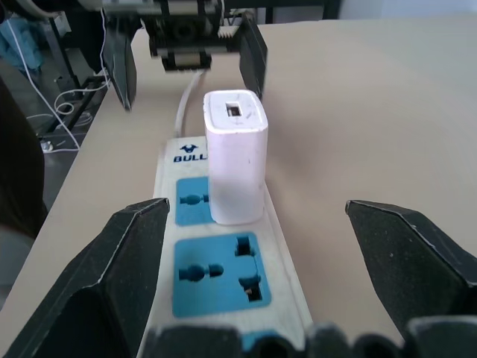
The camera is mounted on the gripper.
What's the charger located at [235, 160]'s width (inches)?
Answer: 1.0 in
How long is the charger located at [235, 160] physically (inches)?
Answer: 2.5 in
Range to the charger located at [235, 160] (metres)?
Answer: 0.121 m
